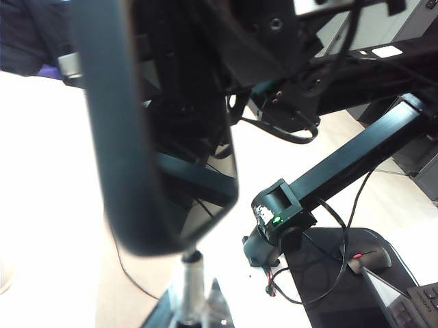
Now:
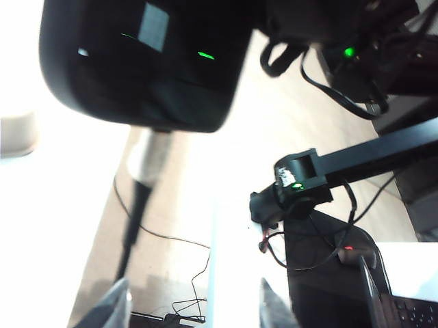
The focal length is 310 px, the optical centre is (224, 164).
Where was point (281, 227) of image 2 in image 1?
[284, 261]
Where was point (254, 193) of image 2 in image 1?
[245, 237]
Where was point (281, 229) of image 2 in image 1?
[284, 264]
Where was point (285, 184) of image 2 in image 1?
[265, 222]
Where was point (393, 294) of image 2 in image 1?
[420, 284]
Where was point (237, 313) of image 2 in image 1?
out of view
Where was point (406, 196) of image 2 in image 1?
[409, 170]
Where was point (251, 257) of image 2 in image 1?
[262, 306]
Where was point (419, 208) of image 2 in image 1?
[425, 176]
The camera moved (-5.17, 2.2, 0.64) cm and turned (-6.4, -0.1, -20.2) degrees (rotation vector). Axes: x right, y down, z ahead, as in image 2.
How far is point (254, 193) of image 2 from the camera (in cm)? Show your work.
In image 1: (245, 237)
Lens distortion: small
Corrected for the turn = (245, 237) rotated by (6.4, 0.1, 20.2) degrees = (225, 205)
Disparity in x = 225 − 254 = -29 px
Pixels from centre = 225 − 224 = 1 px
Depth = (focal length × move right − pixels from centre × move ahead) ÷ disparity = (310 × (-5.17) − 1 × 0.64) ÷ (-29) = (-1602.7 − 0.64) ÷ (-29) = -1603.34 ÷ (-29) = 55.3 cm
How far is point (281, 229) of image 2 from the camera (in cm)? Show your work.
In image 1: (284, 264)
Lens distortion: small
Corrected for the turn = (284, 264) rotated by (6.4, 0.1, 20.2) degrees = (252, 242)
Disparity in x = 252 − 281 = -29 px
Pixels from centre = 252 − 224 = 28 px
Depth = (focal length × move right − pixels from centre × move ahead) ÷ disparity = (310 × (-5.17) − 28 × 0.64) ÷ (-29) = (-1602.7 − 17.92) ÷ (-29) = -1620.62 ÷ (-29) = 55.9 cm
